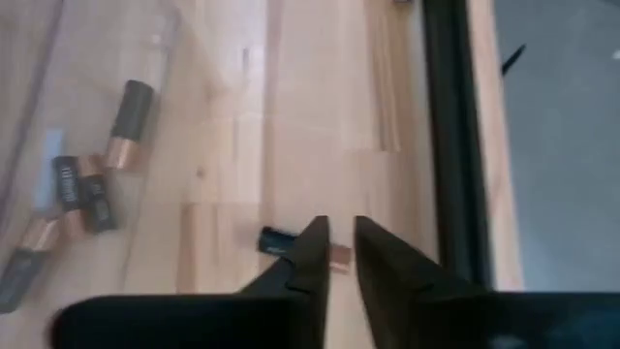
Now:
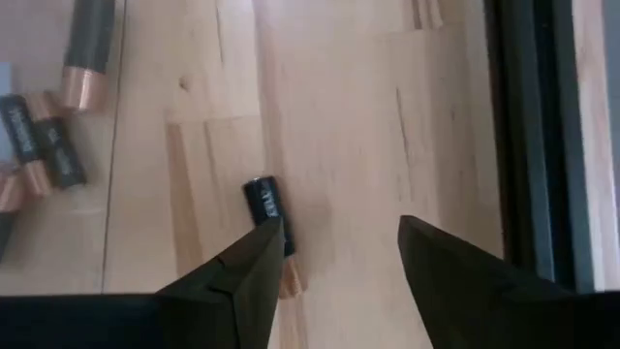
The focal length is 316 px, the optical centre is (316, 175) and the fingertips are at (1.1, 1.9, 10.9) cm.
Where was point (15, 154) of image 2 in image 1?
[60, 203]
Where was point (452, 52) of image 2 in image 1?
[407, 170]
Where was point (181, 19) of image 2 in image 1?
[205, 124]
